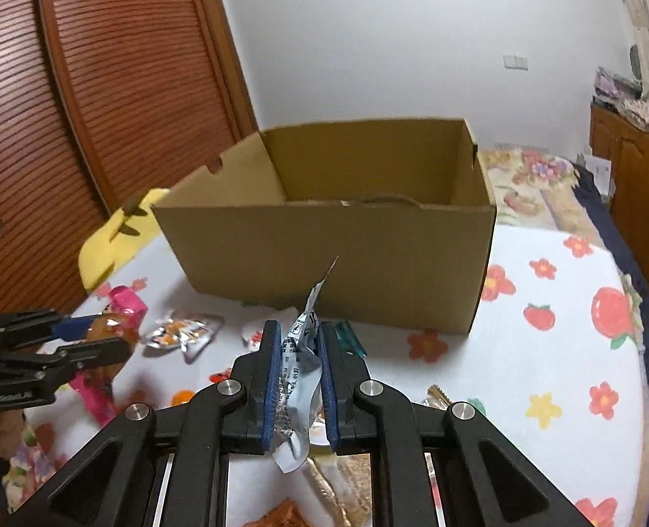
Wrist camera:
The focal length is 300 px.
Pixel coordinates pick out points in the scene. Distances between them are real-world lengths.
pixel <306, 231> → pixel <215, 104> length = 116cm
pixel <414, 498> distance from pixel <514, 221> = 93cm
pixel <280, 499> / pixel <302, 300> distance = 17cm
estimated depth of pixel <302, 300> = 27cm
viewer distance to pixel <306, 231> = 21cm
pixel <443, 422> compared to pixel <514, 221>, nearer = pixel <443, 422>
